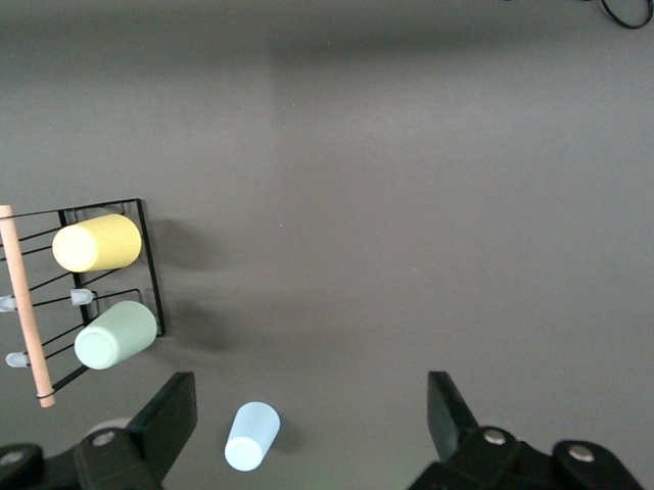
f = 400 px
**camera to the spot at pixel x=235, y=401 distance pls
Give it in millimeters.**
About 665 millimeters

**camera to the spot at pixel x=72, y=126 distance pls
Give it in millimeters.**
About 602 millimeters

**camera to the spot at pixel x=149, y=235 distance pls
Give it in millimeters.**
About 625 millimeters

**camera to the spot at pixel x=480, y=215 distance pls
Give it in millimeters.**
About 583 millimeters

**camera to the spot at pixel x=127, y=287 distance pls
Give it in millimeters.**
About 643 millimeters

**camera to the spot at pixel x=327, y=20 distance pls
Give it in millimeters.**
About 551 millimeters

